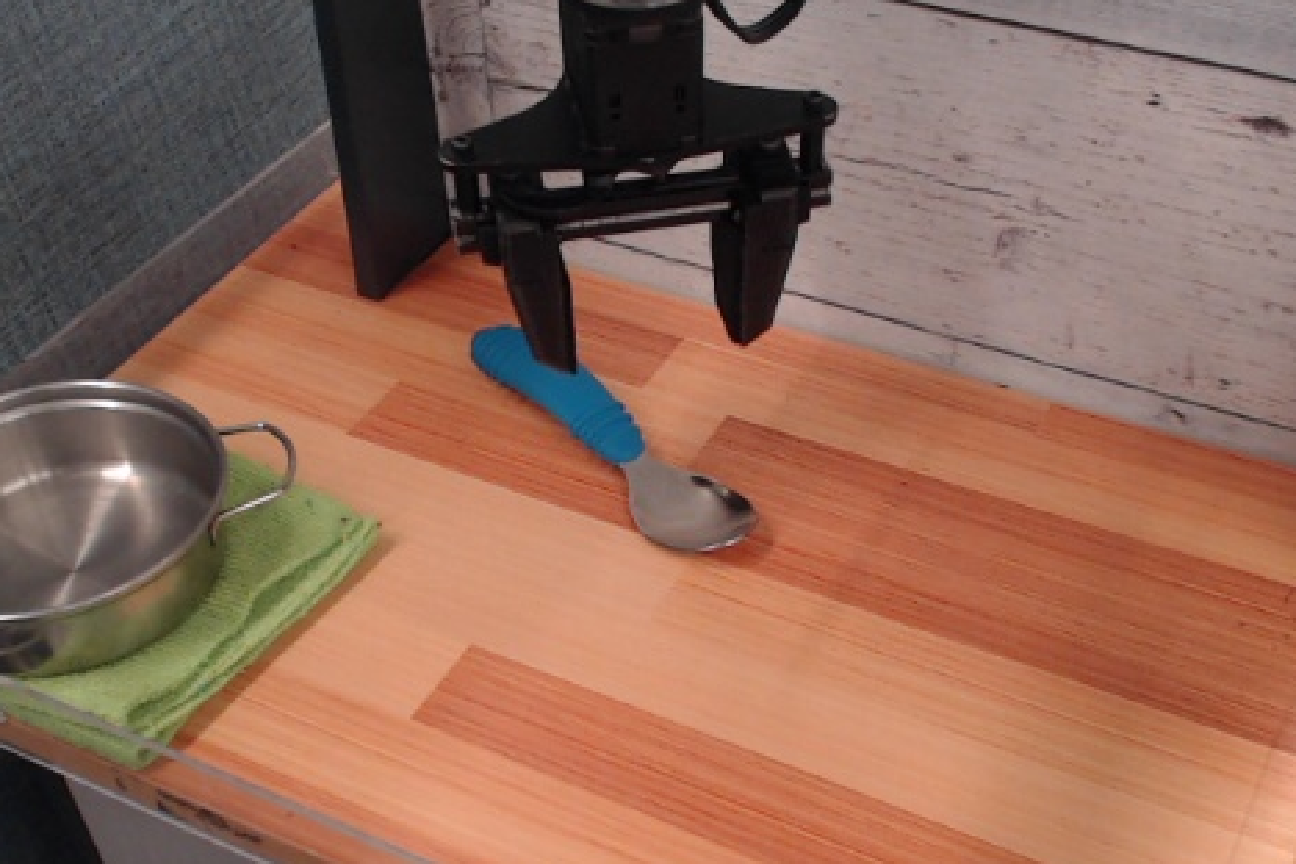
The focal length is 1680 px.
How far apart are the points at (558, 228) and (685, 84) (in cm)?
5.4
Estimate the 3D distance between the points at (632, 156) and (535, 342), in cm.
6.1
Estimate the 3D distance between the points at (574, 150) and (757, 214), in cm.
5.1
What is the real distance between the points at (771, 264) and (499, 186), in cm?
7.5
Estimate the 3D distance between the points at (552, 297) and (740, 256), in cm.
5.2
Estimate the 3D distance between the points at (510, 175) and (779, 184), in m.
0.07
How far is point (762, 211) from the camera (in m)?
0.44
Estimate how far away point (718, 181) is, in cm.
44.6
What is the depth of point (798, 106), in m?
0.44
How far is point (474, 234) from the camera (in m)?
0.44
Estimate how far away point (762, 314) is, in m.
0.47
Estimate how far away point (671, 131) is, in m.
0.42
